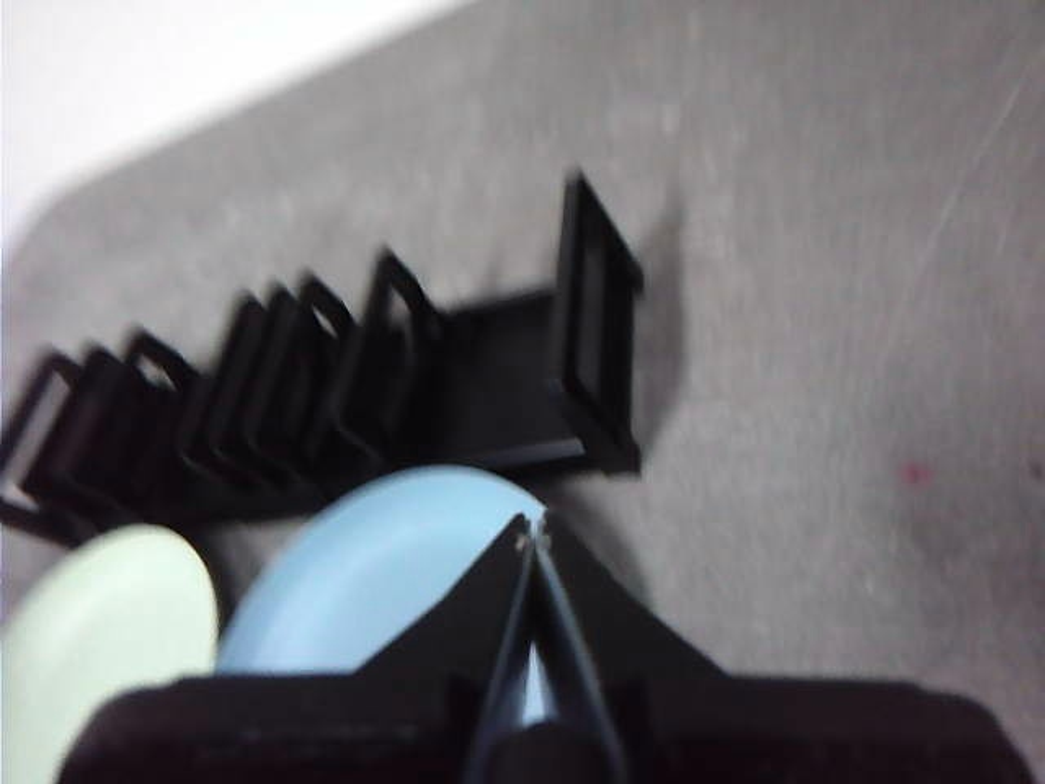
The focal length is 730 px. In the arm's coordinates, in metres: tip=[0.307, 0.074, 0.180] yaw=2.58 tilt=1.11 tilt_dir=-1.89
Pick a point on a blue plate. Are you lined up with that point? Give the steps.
Blue plate: at (371, 564)
Where the gripper would land, going straight down: (752, 752)
Gap right in the picture ≈ -0.157 m
Gap up in the picture ≈ 0.092 m
Picture right, in the arm's axes = (cos(yaw), sin(yaw)) = (cos(2.58), sin(2.58)) = (-0.846, 0.533)
Picture up, in the arm's axes = (-sin(yaw), cos(yaw)) = (-0.533, -0.846)
Move = gap right · picture right + gap up · picture up = -0.157 · (-0.846, 0.533) + 0.092 · (-0.533, -0.846) = (0.084, -0.162) m
Goal = tip + move = (0.307, 0.074) + (0.084, -0.162) = (0.391, -0.088) m
Distance to move = √(0.084² + (-0.162)²) = 0.182 m
Lined up (within 0.02 m)? 0.182 ≥ 0.02, so no
